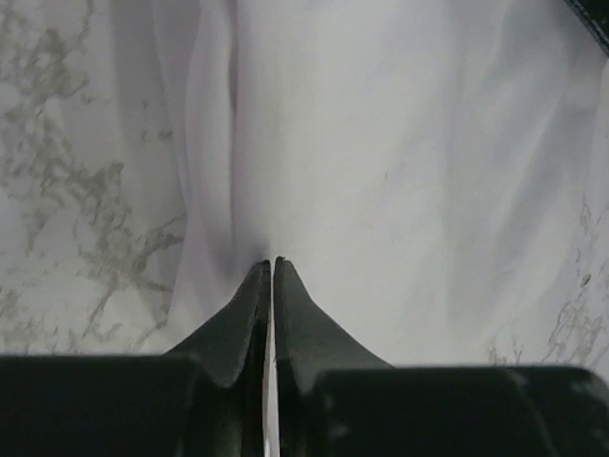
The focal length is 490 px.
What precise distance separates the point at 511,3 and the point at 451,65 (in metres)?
0.048

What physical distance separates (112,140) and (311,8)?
0.075m

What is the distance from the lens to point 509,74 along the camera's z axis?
0.722 ft

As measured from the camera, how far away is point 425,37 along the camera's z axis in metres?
0.179

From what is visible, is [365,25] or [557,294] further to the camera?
[557,294]

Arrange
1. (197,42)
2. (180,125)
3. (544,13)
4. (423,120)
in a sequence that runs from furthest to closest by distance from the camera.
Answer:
(544,13) → (423,120) → (180,125) → (197,42)

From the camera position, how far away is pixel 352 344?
0.087 m

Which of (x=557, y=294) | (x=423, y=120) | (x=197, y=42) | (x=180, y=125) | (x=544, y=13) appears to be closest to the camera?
(x=197, y=42)

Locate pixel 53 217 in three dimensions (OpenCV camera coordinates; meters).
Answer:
(-0.079, -0.003, 0.148)

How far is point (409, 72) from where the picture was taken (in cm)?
17.9

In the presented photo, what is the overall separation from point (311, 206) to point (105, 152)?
7.0 centimetres

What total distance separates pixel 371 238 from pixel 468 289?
0.081m

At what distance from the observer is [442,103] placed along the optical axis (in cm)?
19.6

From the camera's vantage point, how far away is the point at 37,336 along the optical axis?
15.6cm

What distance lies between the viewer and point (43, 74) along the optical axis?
0.135m

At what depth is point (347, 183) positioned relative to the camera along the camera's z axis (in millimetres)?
177

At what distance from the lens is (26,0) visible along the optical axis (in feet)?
0.418

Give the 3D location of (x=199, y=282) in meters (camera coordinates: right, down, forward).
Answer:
(-0.037, 0.019, 0.169)

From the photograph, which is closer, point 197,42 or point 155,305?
point 197,42

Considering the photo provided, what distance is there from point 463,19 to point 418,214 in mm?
79

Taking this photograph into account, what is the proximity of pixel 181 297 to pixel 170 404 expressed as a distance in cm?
15.1

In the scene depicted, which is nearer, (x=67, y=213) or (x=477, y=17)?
(x=67, y=213)

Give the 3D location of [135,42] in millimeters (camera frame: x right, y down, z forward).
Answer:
(-53, -58, 146)
